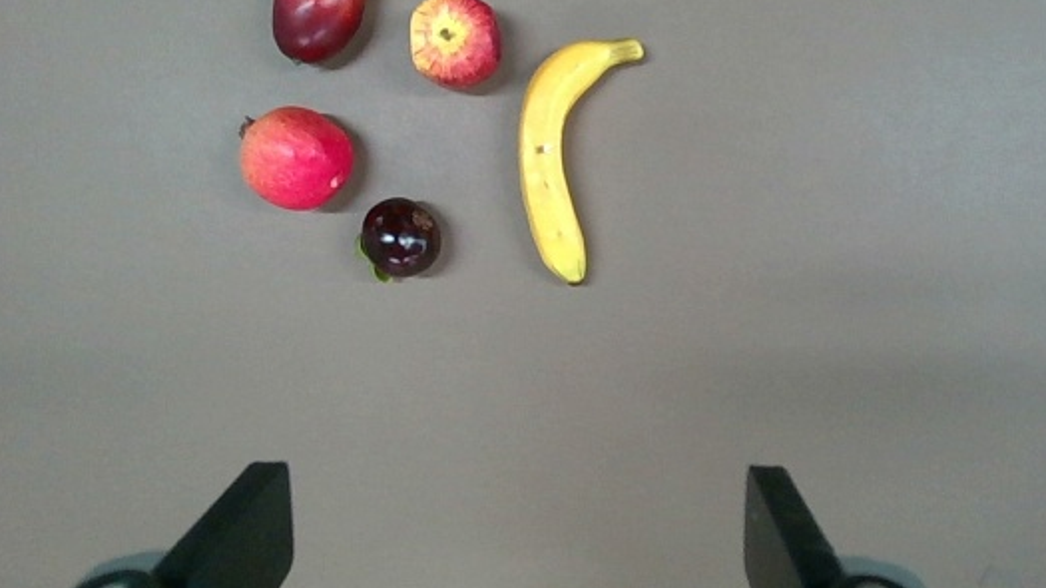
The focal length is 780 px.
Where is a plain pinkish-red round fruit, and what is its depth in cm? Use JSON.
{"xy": [295, 154], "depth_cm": 55.8}
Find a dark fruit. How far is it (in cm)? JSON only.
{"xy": [397, 240], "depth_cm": 57.3}
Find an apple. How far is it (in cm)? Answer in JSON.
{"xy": [455, 44], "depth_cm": 55.2}
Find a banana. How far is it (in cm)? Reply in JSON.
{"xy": [574, 66], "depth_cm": 57.9}
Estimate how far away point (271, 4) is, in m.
0.62
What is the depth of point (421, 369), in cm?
62.3
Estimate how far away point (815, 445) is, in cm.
61.1
